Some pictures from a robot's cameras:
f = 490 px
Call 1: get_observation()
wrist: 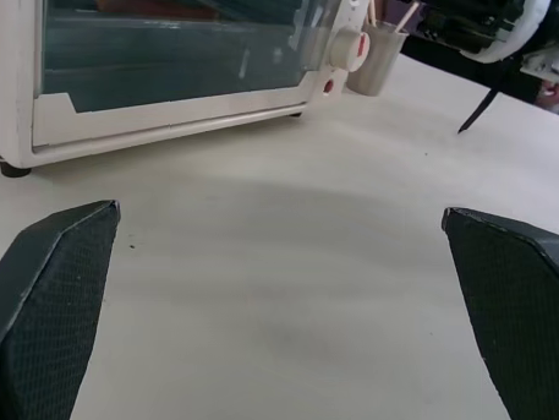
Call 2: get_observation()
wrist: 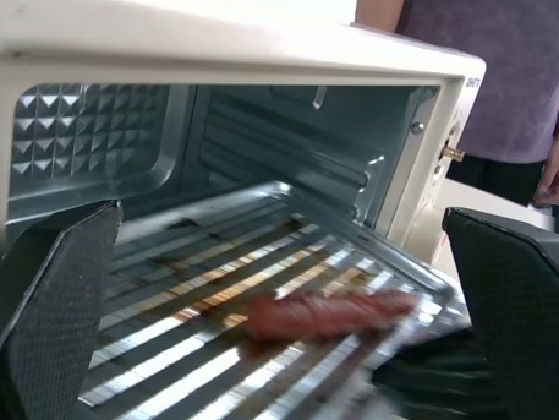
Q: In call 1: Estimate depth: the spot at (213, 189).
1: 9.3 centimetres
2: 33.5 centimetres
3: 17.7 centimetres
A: 2
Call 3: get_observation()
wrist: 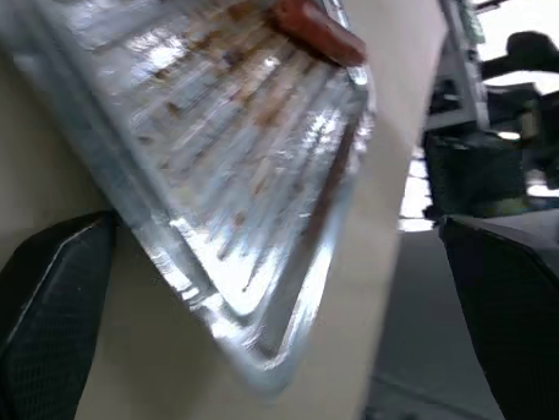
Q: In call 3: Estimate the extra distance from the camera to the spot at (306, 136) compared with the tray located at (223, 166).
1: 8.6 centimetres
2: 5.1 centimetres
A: 2
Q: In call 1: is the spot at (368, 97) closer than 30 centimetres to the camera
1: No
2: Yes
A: 1
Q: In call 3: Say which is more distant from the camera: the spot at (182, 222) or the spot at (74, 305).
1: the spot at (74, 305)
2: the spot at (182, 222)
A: 2
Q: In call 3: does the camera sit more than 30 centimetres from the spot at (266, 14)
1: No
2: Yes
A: 1
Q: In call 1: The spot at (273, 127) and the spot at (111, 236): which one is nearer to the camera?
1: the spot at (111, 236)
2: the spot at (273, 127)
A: 1
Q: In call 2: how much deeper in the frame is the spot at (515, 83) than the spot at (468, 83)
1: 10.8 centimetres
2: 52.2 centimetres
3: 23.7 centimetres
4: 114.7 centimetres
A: 2
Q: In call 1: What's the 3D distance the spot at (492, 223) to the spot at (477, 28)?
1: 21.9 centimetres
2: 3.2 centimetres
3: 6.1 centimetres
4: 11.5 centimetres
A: 1
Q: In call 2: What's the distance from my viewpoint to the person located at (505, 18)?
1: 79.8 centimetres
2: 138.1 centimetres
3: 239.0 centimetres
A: 1
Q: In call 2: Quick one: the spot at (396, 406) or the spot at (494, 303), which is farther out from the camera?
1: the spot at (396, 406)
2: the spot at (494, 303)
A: 1
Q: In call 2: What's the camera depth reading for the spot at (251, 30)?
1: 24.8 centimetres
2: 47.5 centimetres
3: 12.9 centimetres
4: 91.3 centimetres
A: 3
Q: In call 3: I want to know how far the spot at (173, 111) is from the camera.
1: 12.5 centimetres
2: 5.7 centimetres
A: 1
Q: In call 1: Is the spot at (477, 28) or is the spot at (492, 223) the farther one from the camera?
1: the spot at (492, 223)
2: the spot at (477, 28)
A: 2
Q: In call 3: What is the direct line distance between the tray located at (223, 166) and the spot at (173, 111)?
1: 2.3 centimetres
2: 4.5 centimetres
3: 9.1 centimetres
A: 1
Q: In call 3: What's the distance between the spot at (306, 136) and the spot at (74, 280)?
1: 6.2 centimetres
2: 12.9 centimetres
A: 2
